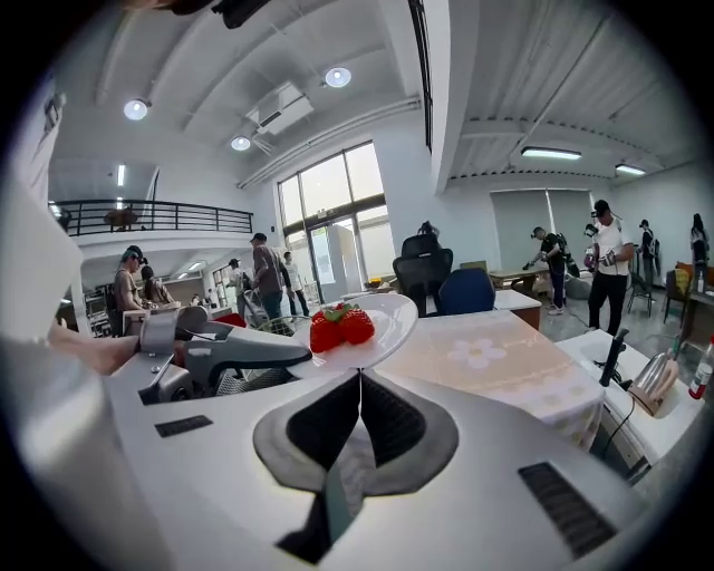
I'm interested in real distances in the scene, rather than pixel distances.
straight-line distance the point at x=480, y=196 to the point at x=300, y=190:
491 cm
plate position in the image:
x=384, y=319
